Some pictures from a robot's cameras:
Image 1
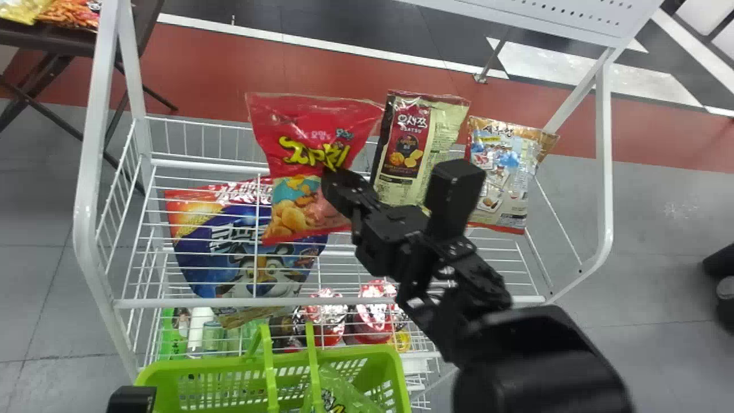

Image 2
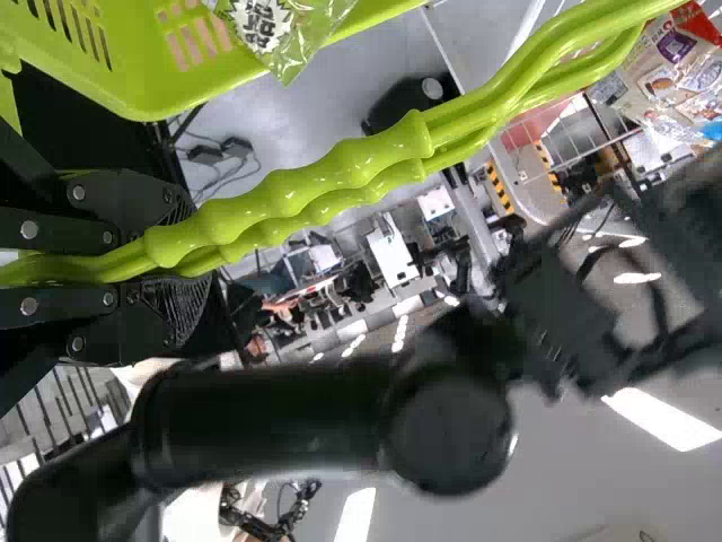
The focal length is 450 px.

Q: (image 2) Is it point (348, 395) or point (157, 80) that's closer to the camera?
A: Point (348, 395).
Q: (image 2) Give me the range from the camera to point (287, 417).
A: 10.9 inches.
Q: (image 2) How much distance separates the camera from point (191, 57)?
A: 14.5 inches.
